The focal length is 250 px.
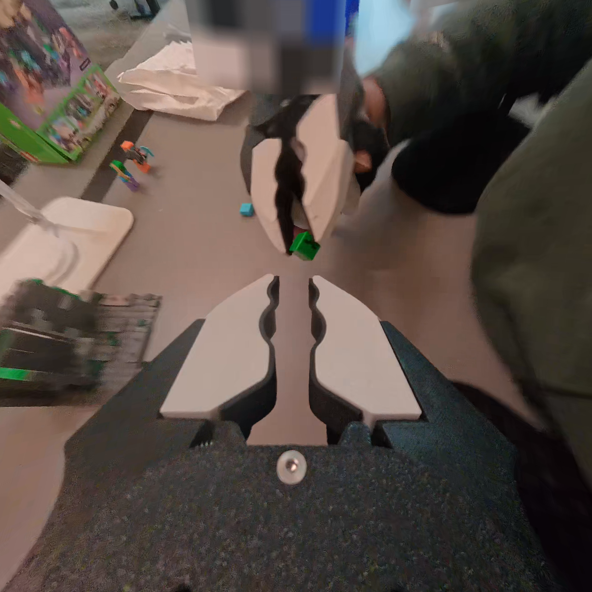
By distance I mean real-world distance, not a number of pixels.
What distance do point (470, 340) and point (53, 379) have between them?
1.276 ft

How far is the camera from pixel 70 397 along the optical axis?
10.19 inches

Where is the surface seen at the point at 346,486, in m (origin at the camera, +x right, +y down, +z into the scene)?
(0.009, 0.036, 0.046)

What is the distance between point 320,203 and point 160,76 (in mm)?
518

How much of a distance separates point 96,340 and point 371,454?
335mm

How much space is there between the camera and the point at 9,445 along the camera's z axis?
25.0cm

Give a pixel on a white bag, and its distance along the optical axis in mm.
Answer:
(179,87), 435 mm

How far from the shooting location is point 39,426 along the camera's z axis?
255mm

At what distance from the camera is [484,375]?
22.9 centimetres

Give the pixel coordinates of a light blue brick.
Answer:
[246,210]

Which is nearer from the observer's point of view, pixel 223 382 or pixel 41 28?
pixel 223 382

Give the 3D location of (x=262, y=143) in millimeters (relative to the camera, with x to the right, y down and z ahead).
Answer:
(-24, -108, 177)

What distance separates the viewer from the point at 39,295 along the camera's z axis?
9.65 inches

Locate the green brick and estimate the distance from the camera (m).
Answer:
(304, 246), 0.140 m

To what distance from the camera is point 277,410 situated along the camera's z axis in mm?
237

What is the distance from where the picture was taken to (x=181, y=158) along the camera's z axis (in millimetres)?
403

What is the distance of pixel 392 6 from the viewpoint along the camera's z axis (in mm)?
518

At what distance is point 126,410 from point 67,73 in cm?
62.2

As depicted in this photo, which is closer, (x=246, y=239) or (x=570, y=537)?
(x=570, y=537)

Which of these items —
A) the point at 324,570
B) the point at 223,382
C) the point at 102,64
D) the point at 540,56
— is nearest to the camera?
the point at 324,570
